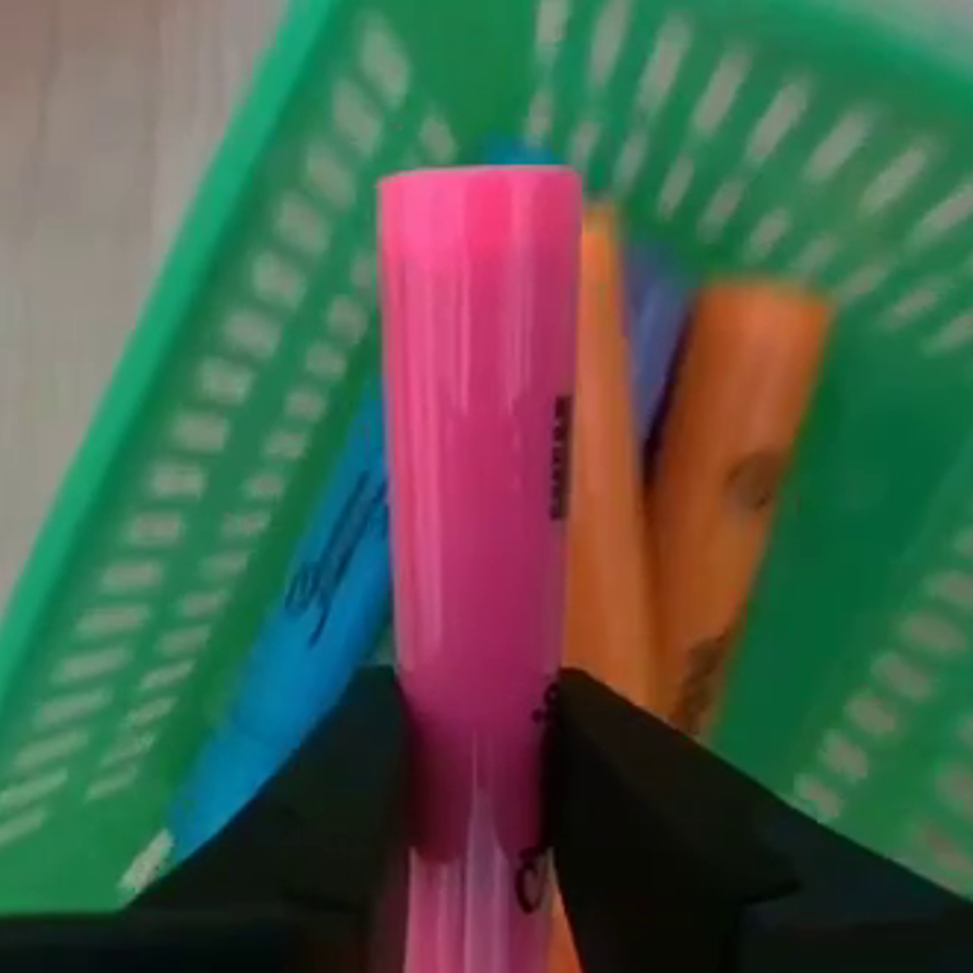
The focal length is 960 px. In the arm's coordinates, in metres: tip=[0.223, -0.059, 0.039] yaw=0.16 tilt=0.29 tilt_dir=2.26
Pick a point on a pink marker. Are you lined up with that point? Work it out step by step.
Pink marker: pixel (477, 442)
Going straight down, the gripper lands at: (466, 704)
Gap right in the image ~ 0.003 m
Gap up in the image ~ 0.030 m
Image right, in the arm's axes = (cos(yaw), sin(yaw)) = (cos(0.16), sin(0.16)) = (0.987, 0.159)
Image up, in the arm's axes = (-sin(yaw), cos(yaw)) = (-0.159, 0.987)
Move = gap right * image right + gap up * image up = 0.003 * (0.987, 0.159) + 0.030 * (-0.159, 0.987) = (-0.002, 0.030) m
Goal = tip + move = (0.223, -0.059) + (-0.002, 0.030) = (0.221, -0.029) m
Distance to move = sqrt((-0.002)**2 + 0.030**2) = 0.030 m
Lined up (within 0.02 m)? 0.030 >= 0.02, so no
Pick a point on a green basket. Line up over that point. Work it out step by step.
Green basket: pixel (959, 442)
Going straight down, the gripper lands at: (466, 704)
Gap right in the image ~ 0.071 m
Gap up in the image ~ 0.030 m
Image right, in the arm's axes = (cos(yaw), sin(yaw)) = (cos(0.16), sin(0.16)) = (0.987, 0.159)
Image up, in the arm's axes = (-sin(yaw), cos(yaw)) = (-0.159, 0.987)
Move = gap right * image right + gap up * image up = 0.071 * (0.987, 0.159) + 0.030 * (-0.159, 0.987) = (0.065, 0.041) m
Goal = tip + move = (0.223, -0.059) + (0.065, 0.041) = (0.288, -0.018) m
Distance to move = sqrt(0.065**2 + 0.041**2) = 0.077 m
Already lined up (within 0.02 m)? 0.077 >= 0.02, so no
